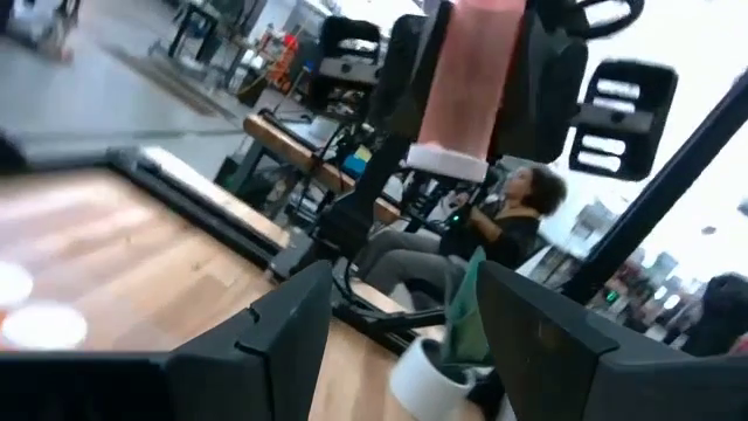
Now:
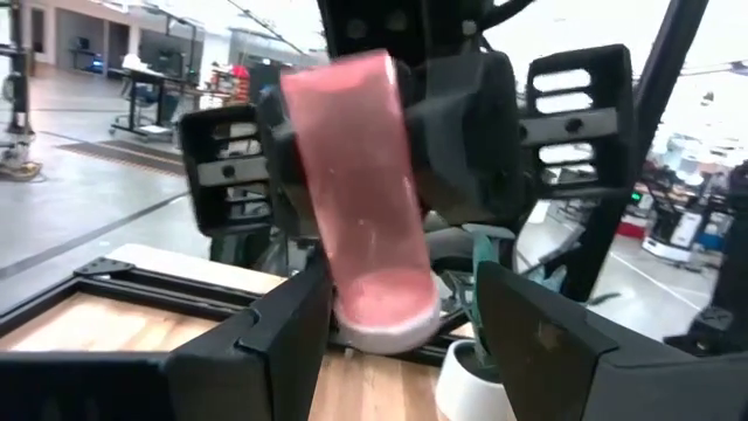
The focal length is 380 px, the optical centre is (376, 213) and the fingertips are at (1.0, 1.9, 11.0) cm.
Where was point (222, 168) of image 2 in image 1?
[342, 66]
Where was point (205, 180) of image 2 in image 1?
[325, 70]
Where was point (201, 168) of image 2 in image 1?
[325, 61]
